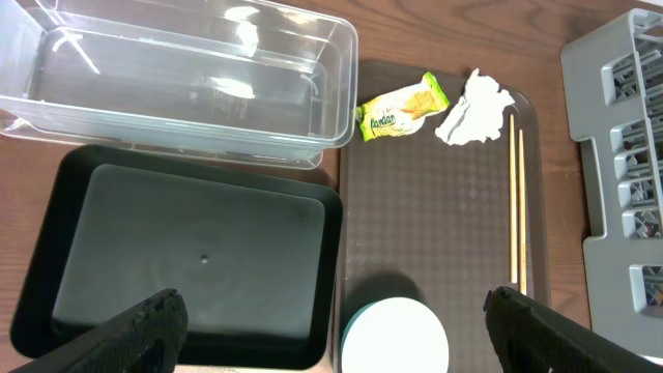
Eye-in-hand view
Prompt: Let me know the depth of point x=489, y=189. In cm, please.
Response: 46.6 cm

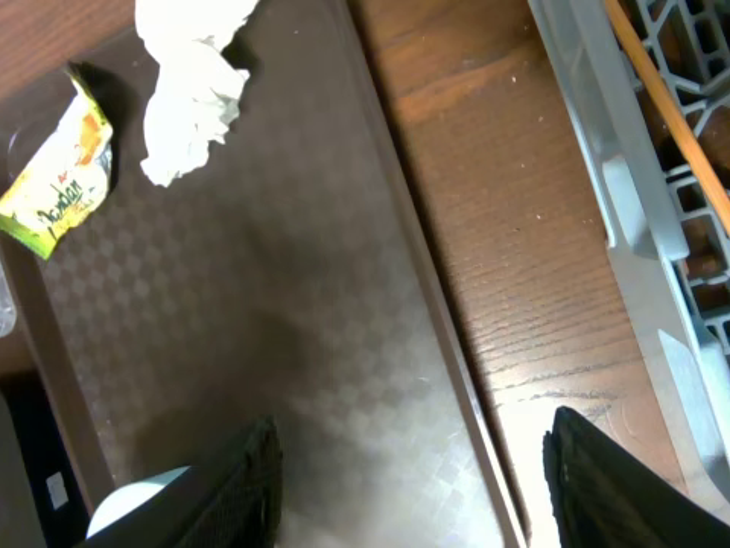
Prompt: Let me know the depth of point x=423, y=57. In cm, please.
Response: 26.6 cm

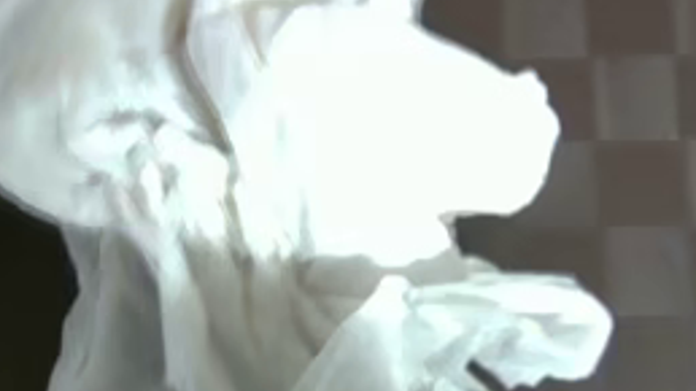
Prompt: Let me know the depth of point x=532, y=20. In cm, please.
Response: 13.3 cm

